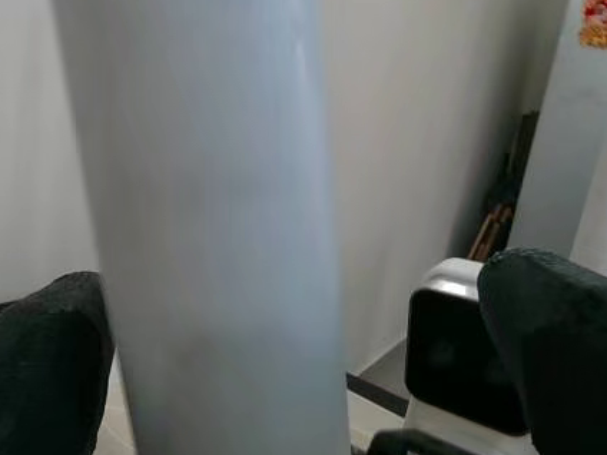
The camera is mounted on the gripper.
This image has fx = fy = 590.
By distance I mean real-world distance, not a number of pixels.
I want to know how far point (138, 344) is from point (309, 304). Roughly 23 millimetres.
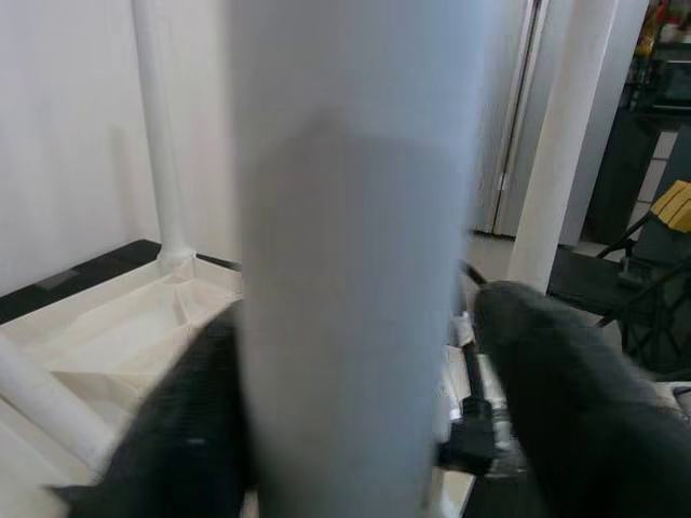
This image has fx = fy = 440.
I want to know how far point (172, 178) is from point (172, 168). Roughly 14 millimetres.
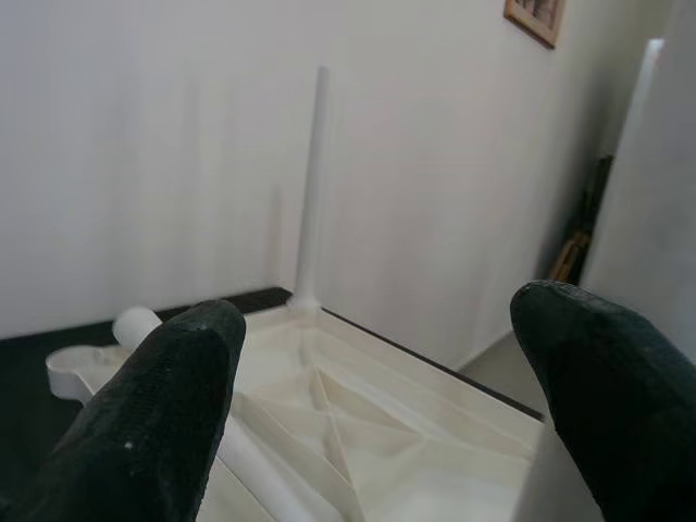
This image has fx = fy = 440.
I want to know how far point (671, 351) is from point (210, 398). Roughly 73 millimetres.
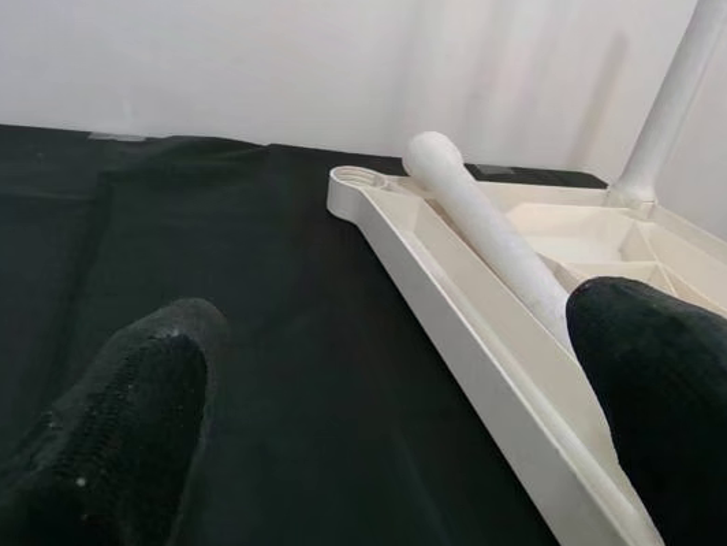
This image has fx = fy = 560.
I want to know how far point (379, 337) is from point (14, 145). Roughly 392 millimetres.
